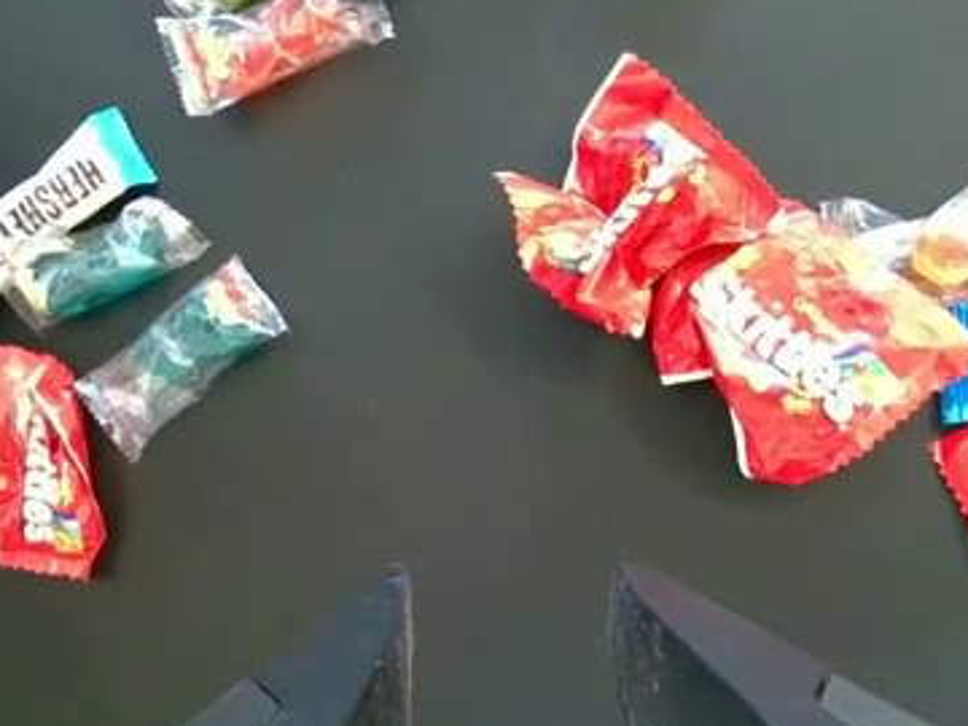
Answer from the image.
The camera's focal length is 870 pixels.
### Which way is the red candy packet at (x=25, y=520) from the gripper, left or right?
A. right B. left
B

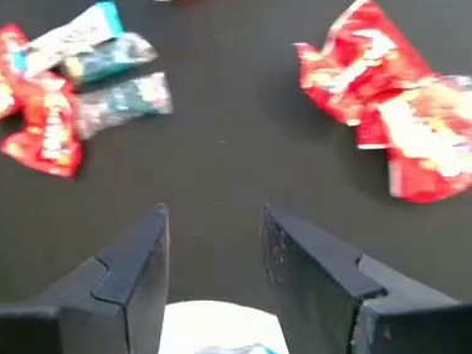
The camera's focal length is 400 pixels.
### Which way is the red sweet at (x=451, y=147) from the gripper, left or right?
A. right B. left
A

